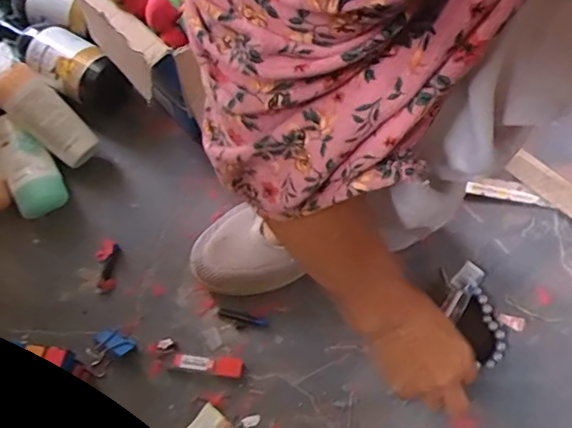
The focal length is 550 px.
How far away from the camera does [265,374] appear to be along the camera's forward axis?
0.503m

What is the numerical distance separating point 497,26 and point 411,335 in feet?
0.896

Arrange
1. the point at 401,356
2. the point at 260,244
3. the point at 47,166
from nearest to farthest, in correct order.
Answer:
the point at 401,356 → the point at 260,244 → the point at 47,166

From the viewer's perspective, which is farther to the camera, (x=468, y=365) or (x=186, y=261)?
(x=186, y=261)

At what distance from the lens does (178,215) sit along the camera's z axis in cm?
57.4

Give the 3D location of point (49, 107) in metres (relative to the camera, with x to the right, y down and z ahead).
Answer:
(-0.241, -0.110, 0.567)

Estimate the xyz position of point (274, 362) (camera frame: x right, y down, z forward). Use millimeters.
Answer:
(-9, 134, 507)

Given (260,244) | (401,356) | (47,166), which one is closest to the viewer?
(401,356)

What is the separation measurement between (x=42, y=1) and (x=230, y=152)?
0.477m

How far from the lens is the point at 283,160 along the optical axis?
262 mm

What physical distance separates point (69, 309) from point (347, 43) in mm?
431

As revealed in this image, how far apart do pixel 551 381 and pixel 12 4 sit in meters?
0.714

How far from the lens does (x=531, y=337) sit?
51.9 cm

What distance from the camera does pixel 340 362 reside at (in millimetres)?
510

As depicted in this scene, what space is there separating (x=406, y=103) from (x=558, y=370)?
40.4 cm

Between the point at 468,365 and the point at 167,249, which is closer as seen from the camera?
the point at 468,365

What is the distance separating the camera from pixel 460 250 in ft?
1.844

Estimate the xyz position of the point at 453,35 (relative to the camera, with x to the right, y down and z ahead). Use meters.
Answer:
(0.058, -0.062, 0.184)

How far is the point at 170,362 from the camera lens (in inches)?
19.80

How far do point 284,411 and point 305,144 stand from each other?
12.50 inches

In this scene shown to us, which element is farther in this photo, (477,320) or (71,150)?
(71,150)

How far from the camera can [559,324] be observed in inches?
20.54

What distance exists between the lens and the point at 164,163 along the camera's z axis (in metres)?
0.601
